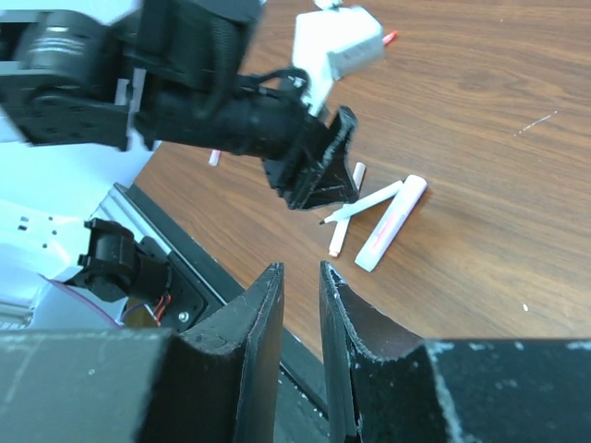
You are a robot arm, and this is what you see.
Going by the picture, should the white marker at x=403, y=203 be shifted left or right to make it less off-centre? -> left
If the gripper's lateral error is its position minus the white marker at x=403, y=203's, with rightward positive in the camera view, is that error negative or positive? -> negative
